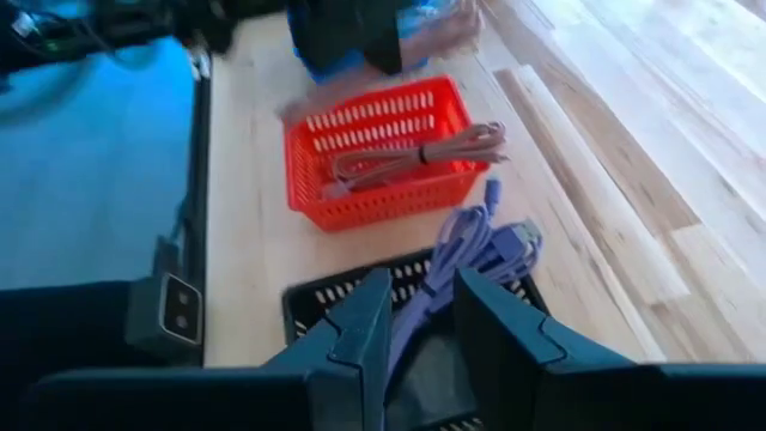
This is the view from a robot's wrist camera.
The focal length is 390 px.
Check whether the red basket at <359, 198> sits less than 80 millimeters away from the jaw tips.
No
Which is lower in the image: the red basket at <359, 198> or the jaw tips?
The jaw tips
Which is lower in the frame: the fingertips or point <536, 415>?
Point <536, 415>
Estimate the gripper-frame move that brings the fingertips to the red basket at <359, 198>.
34 millimeters left, 34 millimeters down, 182 millimeters forward
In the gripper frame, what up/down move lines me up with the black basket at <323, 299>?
90 millimeters down
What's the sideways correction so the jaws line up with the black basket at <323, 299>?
56 millimeters left
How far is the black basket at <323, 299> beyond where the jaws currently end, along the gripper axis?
131 millimeters
